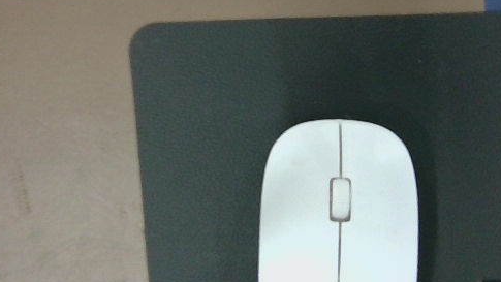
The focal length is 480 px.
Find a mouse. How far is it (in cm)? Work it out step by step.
Location: (338, 273)
Edge pixels: (259, 243), (417, 243)
Size in pixels = 417 − 259 = 158 px
Actual size ≈ 5.8 cm
Distance from the camera = focal length × actual size / size in pixels = 480 × 5.8 / 158 = 17.6 cm
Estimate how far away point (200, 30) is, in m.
0.183
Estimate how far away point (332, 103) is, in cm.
18.7
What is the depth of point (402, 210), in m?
0.176
